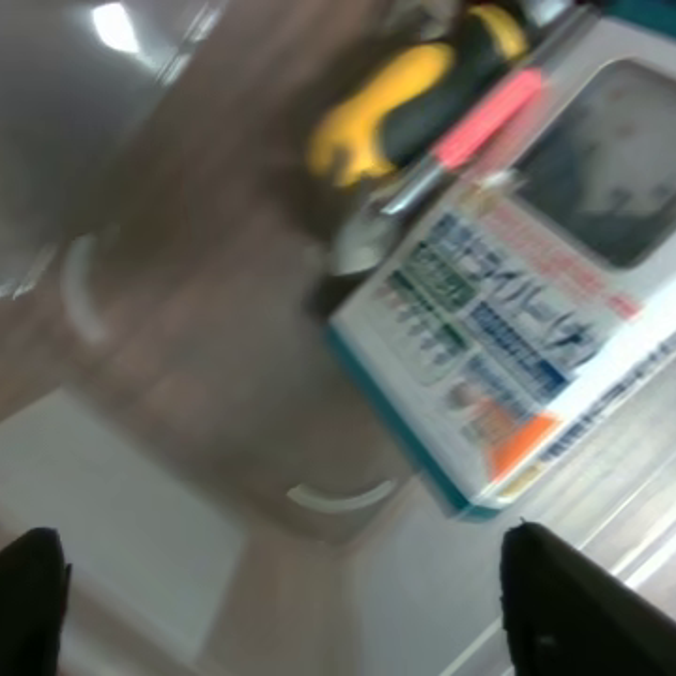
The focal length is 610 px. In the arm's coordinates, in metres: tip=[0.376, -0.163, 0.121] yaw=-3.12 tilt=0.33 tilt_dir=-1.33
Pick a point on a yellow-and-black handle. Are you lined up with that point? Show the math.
Yellow-and-black handle: pixel (385, 124)
Spot straight below the gripper: (329, 385)
Offset right in the picture: about 0.017 m
Offset up in the picture: about 0.083 m
Picture right, in the arm's axes = (cos(yaw), sin(yaw)) = (cos(-3.12), sin(-3.12)) = (-1.000, -0.022)
Picture up, in the arm's axes = (-sin(yaw), cos(yaw)) = (0.022, -1.000)
Move = offset right * picture right + offset up * picture up = 0.017 * (-1.000, -0.022) + 0.083 * (0.022, -1.000) = (-0.015, -0.083) m
New position = tip + move = (0.376, -0.163) + (-0.015, -0.083) = (0.361, -0.246) m
Distance to move = sqrt((-0.015)^2 + (-0.083)^2) = 0.084 m
Lined up (within 0.02 m)? 0.084 >= 0.02, so no
